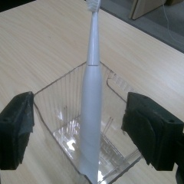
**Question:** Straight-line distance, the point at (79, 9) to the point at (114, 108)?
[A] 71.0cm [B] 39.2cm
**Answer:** B

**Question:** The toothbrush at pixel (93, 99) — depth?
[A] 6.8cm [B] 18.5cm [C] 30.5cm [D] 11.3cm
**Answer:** B

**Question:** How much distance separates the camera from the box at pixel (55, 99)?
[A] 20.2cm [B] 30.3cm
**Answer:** A

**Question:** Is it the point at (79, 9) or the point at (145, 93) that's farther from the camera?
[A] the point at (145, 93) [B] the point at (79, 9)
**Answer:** B

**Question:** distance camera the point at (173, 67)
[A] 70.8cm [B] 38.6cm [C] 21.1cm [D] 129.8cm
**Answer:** B

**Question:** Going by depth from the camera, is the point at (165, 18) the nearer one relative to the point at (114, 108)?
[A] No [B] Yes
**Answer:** A

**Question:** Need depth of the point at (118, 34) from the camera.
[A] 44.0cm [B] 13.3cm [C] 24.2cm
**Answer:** A

